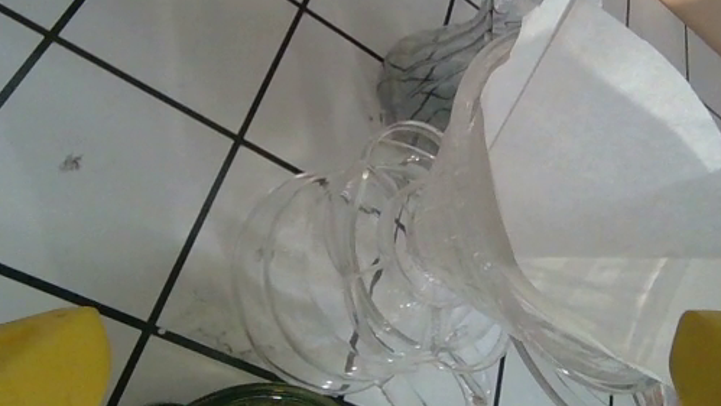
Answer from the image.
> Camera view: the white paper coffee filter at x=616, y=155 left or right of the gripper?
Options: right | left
right
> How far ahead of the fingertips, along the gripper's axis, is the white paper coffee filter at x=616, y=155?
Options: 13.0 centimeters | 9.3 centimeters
9.3 centimeters
